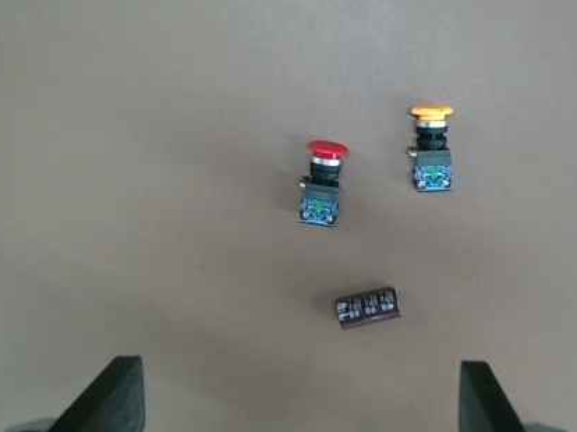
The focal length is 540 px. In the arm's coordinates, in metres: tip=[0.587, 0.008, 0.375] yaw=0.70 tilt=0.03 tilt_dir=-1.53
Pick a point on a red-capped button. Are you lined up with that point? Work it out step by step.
Red-capped button: at (325, 148)
Where the gripper would land: (333, 189)
Error right in the image ≈ -0.007 m
Error up in the image ≈ 0.040 m
Image right, in the arm's axes = (cos(yaw), sin(yaw)) = (cos(0.70), sin(0.70)) = (0.765, 0.644)
Image up, in the arm's axes = (-sin(yaw), cos(yaw)) = (-0.644, 0.765)
Move = error right * image right + error up * image up = -0.007 * (0.765, 0.644) + 0.040 * (-0.644, 0.765) = (-0.031, 0.026) m
Target = tip + move = (0.587, 0.008) + (-0.031, 0.026) = (0.556, 0.034) m
Distance to move = sqrt((-0.031)^2 + 0.026^2) = 0.040 m
Lined up (within 0.02 m)? 0.040 >= 0.02, so no
